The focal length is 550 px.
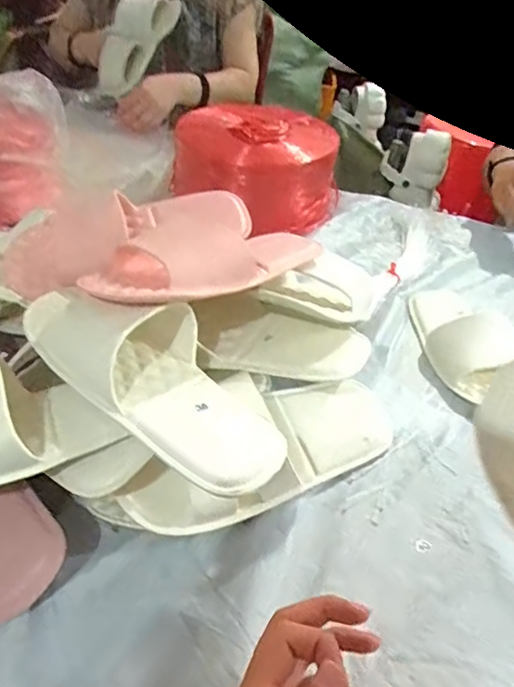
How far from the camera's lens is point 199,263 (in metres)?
0.459

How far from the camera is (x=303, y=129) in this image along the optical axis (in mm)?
943

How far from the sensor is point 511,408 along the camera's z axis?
0.293 metres

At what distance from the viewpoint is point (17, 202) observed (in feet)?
2.712

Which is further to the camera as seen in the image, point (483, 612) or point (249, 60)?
point (249, 60)

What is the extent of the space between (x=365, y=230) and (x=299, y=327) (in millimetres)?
458

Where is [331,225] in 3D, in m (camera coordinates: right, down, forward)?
(0.127, -0.199, 0.936)

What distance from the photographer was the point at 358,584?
0.430 metres

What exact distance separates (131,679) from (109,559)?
0.093 metres

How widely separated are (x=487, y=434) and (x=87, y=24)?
57.36 inches

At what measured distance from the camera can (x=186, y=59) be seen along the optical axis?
1308 mm

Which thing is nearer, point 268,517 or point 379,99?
point 268,517

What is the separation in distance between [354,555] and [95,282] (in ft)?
1.010

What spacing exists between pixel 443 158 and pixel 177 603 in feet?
3.454

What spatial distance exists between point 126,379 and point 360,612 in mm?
240

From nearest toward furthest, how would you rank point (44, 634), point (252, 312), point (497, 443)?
1. point (497, 443)
2. point (44, 634)
3. point (252, 312)

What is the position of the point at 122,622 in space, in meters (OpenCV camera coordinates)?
(-0.098, 0.205, 0.399)

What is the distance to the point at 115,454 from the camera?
41.7 cm

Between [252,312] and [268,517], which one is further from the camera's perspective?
[252,312]

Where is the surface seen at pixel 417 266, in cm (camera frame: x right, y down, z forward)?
(24.1, -11.4, 82.1)

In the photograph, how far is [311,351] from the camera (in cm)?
48.8

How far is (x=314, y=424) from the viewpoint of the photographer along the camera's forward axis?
20.81 inches

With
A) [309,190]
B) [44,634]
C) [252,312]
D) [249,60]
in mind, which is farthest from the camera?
[249,60]
